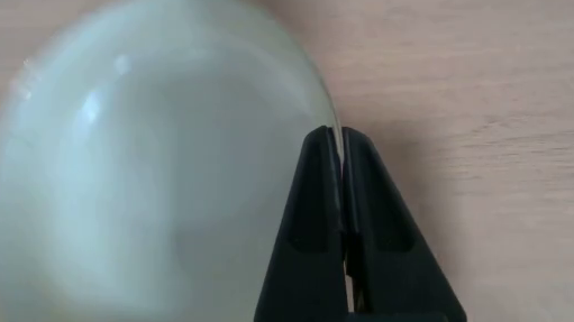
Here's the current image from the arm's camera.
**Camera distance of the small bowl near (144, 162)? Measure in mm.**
approximately 163 mm

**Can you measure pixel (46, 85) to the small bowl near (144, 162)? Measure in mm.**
approximately 49 mm

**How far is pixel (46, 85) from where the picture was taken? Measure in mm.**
approximately 154 mm

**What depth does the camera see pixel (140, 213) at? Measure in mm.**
approximately 162 mm

